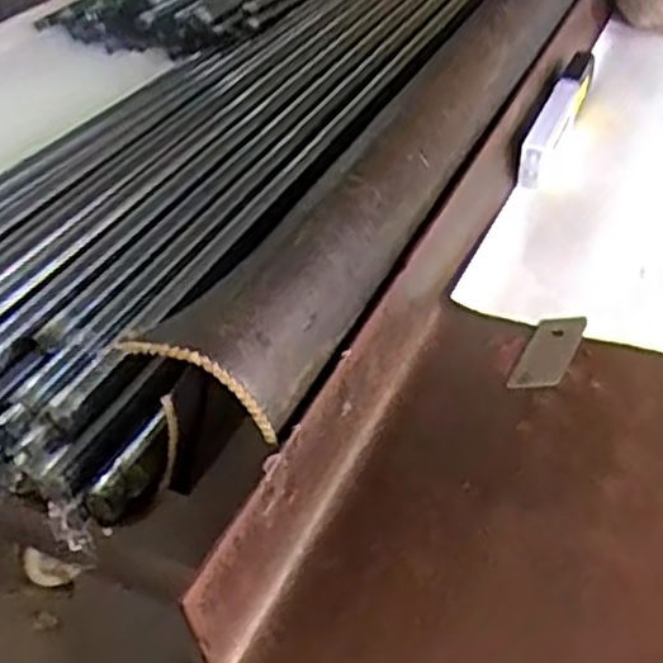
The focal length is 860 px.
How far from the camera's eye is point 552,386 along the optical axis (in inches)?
13.16

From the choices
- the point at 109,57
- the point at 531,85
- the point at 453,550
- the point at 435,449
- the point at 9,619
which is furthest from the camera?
the point at 9,619

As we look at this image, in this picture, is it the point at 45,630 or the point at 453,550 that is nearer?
the point at 453,550

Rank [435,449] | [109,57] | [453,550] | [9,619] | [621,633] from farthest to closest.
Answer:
[9,619] > [109,57] > [435,449] > [453,550] > [621,633]

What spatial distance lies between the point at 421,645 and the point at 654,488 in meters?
0.096

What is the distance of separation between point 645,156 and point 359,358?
24.1cm

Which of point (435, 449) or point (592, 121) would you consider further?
point (592, 121)

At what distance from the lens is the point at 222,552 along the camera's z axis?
0.793 feet

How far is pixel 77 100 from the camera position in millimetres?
659

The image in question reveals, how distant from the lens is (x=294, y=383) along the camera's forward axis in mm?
278

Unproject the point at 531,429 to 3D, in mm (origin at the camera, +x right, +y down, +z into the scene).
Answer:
(73, 35, 317)

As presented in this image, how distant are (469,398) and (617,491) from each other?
0.208 feet

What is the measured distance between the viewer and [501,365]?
342 millimetres

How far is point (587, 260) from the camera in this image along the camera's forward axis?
1.274ft

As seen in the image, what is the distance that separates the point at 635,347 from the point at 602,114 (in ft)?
0.647

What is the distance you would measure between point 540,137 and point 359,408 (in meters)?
0.206

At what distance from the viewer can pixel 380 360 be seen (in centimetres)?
32.7

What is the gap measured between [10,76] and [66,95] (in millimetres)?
43

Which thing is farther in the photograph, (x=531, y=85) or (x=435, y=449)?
(x=531, y=85)

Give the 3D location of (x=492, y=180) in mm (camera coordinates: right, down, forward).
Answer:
(77, -72, 411)

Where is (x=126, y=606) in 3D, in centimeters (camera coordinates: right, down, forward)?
(-28.5, 38.1, 120.1)

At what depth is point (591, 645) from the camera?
9.88 inches

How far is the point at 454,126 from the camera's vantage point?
39.2 cm
